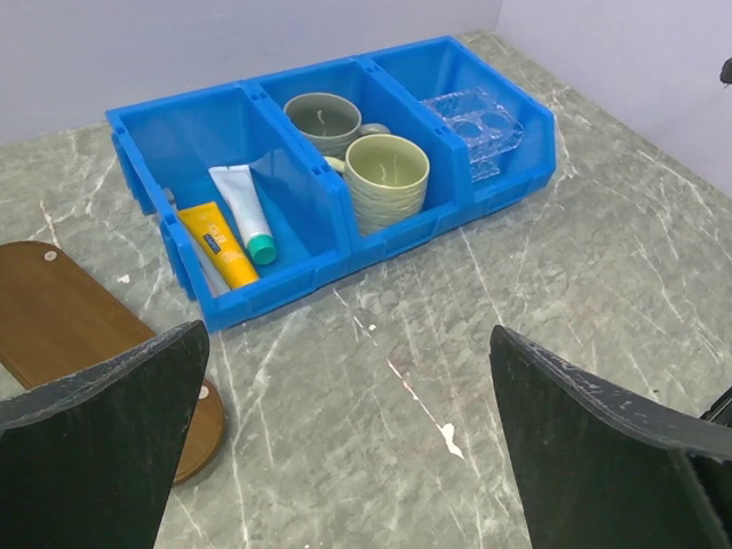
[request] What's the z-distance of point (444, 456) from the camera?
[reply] 432 millimetres.
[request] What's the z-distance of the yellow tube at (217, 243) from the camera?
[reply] 516 millimetres.
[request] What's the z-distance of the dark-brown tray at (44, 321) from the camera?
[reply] 437 millimetres.
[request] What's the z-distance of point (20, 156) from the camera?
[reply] 598 millimetres.
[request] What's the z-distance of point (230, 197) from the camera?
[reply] 561 millimetres.
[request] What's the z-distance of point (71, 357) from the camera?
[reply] 420 millimetres.
